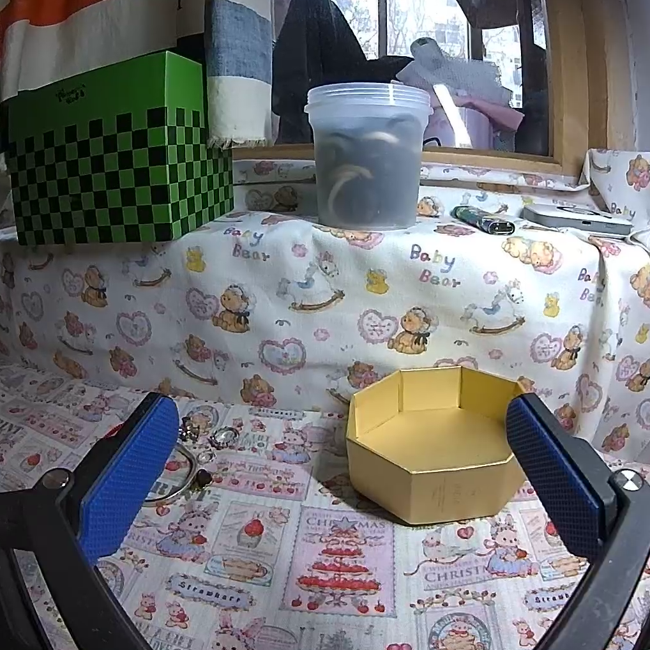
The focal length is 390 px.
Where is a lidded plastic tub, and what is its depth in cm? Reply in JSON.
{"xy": [368, 152], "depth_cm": 26.2}
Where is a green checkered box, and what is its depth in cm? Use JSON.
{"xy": [120, 164], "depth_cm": 23.3}
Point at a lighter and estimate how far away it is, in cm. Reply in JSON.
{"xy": [484, 220], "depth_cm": 28.2}
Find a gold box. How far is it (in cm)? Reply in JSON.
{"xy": [433, 451], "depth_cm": 24.6}
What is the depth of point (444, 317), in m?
0.274
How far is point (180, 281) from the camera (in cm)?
28.0
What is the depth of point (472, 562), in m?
0.156
